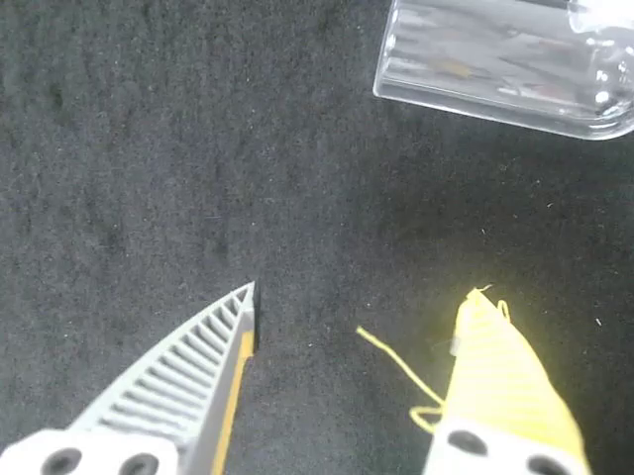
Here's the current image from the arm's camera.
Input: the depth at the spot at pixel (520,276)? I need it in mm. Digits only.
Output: 182
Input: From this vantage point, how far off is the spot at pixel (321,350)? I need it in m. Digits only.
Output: 0.192
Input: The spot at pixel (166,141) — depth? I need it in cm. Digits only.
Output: 19.5
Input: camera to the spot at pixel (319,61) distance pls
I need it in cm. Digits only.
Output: 18.7
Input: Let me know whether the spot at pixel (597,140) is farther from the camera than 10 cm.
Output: yes
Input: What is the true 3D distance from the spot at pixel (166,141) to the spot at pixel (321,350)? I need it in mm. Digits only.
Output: 112
